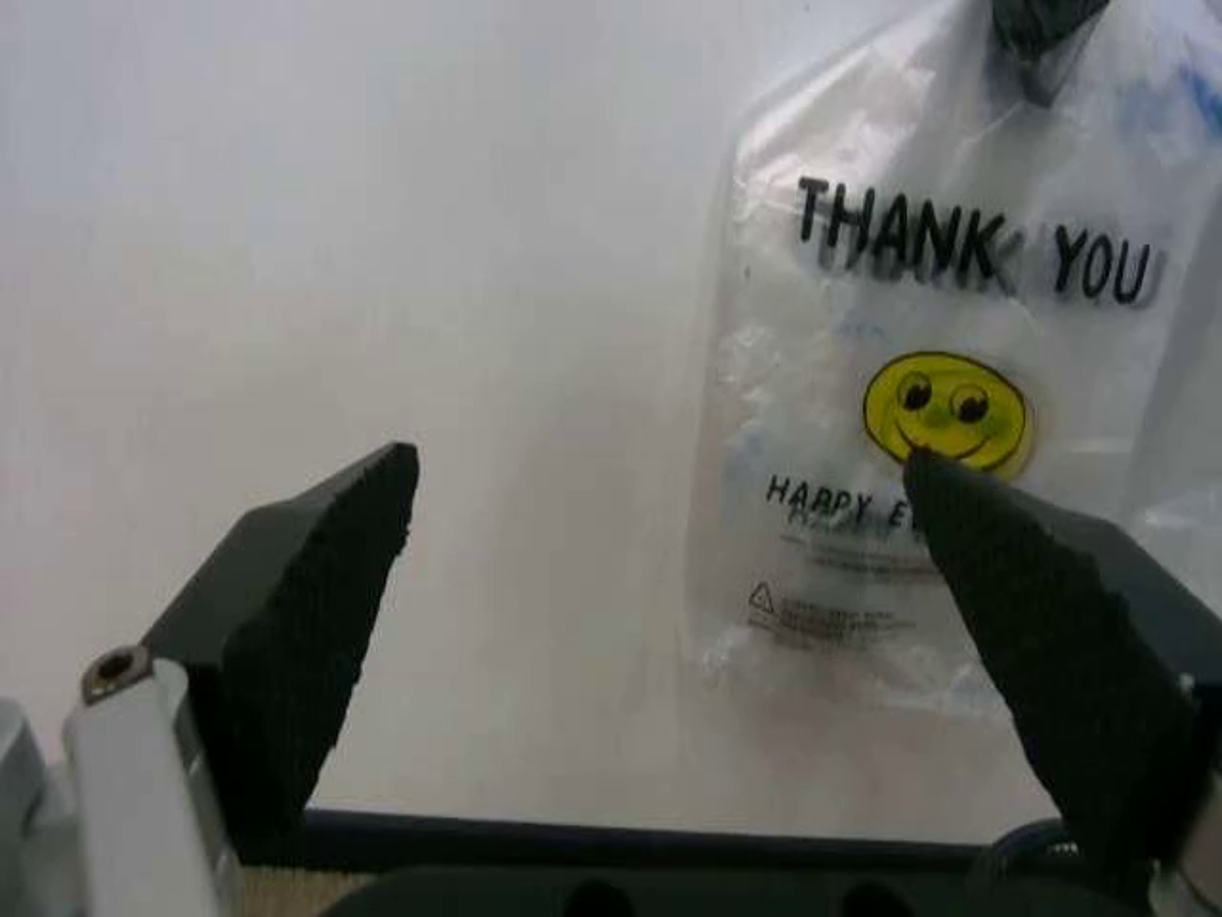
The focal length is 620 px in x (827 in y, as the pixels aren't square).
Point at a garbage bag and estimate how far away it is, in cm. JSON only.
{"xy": [936, 383], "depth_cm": 41.6}
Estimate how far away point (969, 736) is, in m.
0.522
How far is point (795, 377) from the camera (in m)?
0.424
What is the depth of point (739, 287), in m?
0.419
